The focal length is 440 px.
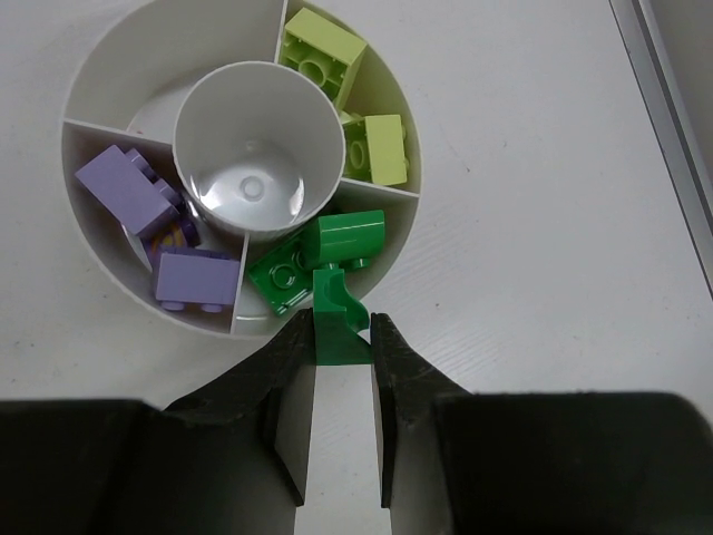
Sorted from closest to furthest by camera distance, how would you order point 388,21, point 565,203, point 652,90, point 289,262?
point 289,262, point 388,21, point 565,203, point 652,90

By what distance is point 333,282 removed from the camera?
5.15 inches

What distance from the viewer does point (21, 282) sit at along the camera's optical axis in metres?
0.24

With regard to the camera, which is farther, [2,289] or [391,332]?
[2,289]

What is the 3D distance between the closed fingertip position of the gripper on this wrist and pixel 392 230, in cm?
7.1

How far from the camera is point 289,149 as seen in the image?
0.686 ft

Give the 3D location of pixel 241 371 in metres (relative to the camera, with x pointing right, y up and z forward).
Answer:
(-0.025, -0.021, 0.093)

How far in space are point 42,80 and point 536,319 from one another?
353mm

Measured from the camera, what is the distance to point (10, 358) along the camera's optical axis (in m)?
0.24

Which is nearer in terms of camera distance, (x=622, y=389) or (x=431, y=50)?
(x=431, y=50)

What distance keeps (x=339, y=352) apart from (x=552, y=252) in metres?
0.25

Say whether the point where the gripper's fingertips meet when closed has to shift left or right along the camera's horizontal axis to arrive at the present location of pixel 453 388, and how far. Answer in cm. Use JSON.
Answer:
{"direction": "right", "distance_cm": 2.4}

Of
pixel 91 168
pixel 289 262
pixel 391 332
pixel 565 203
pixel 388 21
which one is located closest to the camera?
pixel 391 332

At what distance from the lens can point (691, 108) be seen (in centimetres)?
38.8

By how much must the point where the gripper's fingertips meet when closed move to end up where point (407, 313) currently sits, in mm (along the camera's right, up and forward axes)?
(39, -11, 151)

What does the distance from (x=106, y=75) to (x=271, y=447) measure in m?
0.17

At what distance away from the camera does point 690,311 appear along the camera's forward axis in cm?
37.4

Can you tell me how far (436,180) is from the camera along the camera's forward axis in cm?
30.5

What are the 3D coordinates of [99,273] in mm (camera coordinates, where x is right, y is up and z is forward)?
(-149, 0, 248)

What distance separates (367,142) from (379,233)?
4.1 centimetres

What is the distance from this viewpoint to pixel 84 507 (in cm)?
3.4

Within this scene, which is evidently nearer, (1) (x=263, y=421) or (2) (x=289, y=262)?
(1) (x=263, y=421)

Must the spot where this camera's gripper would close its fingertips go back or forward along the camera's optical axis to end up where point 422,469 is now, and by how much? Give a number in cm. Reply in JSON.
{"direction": "back", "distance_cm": 9.9}

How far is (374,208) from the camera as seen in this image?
215mm

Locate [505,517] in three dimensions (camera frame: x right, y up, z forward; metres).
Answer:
(0.009, -0.016, 0.028)

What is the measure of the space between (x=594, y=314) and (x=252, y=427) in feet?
1.13

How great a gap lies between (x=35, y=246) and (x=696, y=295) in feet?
1.62
